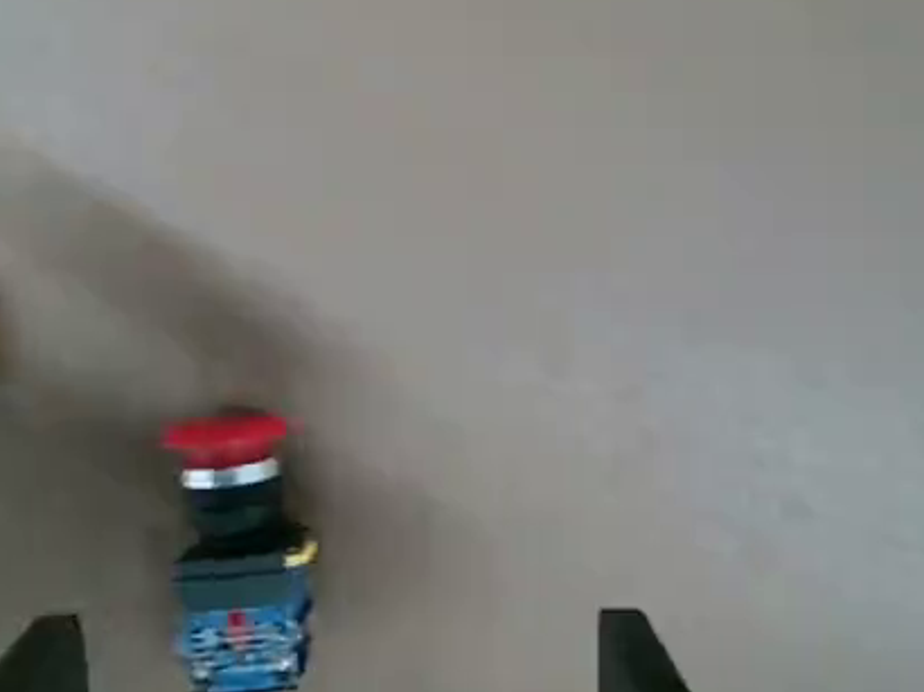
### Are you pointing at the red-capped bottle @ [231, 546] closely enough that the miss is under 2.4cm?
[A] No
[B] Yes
[A] No

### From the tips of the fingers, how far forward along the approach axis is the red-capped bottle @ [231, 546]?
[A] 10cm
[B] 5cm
[A] 10cm

